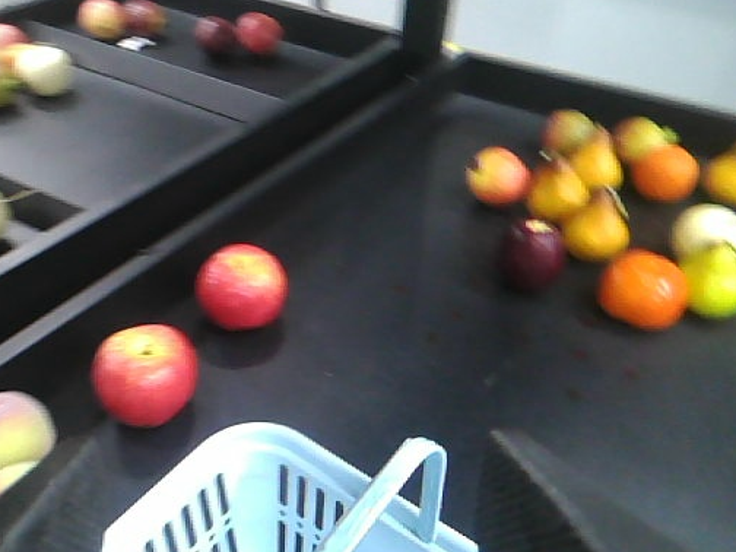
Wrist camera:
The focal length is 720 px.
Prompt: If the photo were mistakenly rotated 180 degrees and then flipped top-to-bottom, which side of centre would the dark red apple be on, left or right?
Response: Left

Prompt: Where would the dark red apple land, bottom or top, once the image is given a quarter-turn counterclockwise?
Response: Top

